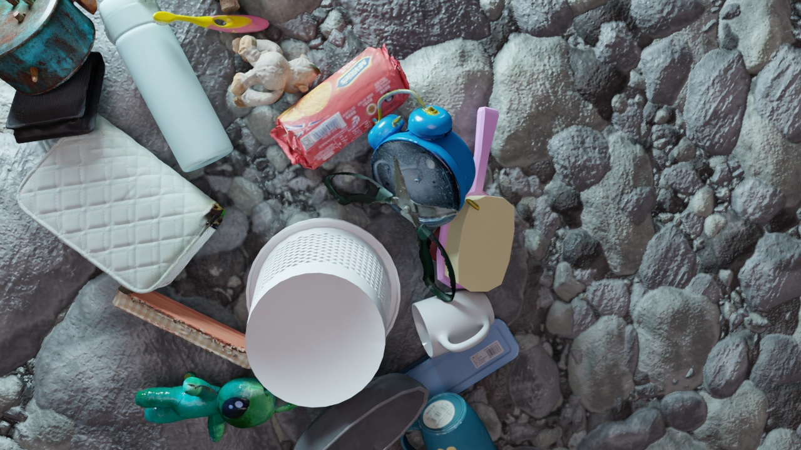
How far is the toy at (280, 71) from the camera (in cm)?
67.9
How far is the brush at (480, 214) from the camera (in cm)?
70.7
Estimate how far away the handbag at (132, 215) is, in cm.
67.6
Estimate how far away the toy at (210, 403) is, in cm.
71.6
